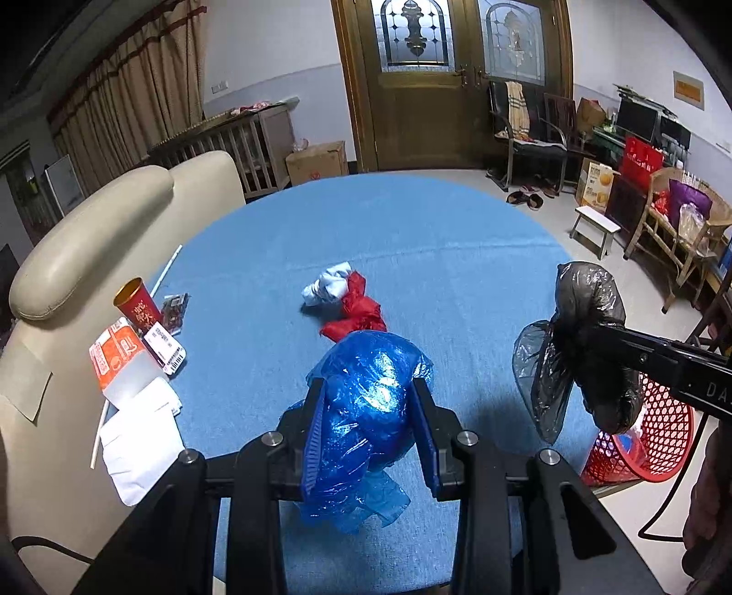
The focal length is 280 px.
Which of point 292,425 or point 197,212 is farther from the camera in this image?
point 197,212

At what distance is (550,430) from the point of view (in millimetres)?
146

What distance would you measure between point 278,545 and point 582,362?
0.17m

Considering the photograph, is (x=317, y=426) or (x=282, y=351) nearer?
(x=317, y=426)

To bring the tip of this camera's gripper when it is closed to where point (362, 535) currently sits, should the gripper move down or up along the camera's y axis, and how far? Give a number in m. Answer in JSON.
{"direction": "down", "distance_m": 0.144}

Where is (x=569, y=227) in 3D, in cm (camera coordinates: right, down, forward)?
(141.9, -60.6, 149.3)

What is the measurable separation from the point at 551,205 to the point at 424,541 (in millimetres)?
2348

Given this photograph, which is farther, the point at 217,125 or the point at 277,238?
the point at 217,125

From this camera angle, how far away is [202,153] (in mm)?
1620

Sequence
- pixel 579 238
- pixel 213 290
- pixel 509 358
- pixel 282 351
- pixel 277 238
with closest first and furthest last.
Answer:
pixel 509 358 → pixel 282 351 → pixel 213 290 → pixel 277 238 → pixel 579 238

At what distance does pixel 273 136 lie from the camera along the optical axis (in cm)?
170.2

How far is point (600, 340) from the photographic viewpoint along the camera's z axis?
11.7cm

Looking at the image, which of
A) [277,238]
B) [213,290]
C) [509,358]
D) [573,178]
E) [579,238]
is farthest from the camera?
[573,178]

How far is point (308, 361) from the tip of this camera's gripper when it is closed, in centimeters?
19.1

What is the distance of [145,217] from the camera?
0.48 metres

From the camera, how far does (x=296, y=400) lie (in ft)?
0.91

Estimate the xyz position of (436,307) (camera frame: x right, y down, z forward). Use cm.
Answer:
(9.0, -1.0, 34.1)

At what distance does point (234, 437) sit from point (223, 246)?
43.6 centimetres

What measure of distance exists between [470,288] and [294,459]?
0.34 m

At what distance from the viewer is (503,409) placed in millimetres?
238

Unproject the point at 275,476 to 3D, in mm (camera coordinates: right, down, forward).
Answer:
(-24, 44, 64)

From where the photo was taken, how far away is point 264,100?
1841 mm

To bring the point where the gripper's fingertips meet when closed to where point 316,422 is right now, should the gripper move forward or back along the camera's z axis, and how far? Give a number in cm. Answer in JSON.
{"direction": "back", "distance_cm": 4.1}

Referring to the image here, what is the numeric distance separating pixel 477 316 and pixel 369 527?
259mm

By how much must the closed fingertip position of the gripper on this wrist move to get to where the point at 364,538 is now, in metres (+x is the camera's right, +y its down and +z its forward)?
(0.000, 0.147, 0.045)

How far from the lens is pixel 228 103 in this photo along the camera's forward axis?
1.81 m

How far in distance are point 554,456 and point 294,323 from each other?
32.9 cm
